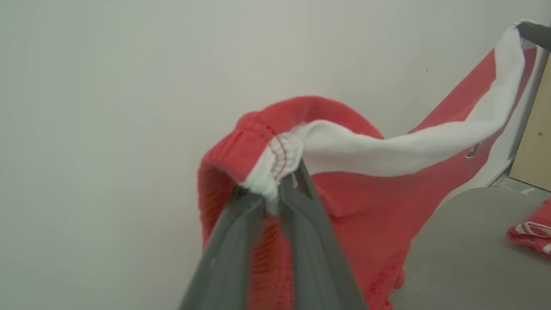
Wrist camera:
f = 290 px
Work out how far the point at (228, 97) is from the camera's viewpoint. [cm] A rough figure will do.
31

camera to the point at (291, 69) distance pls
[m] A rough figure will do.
0.36

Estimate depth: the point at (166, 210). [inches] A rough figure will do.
12

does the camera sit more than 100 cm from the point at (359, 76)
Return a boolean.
false

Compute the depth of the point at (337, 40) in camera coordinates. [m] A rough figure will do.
0.39

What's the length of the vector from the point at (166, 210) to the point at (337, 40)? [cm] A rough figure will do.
31

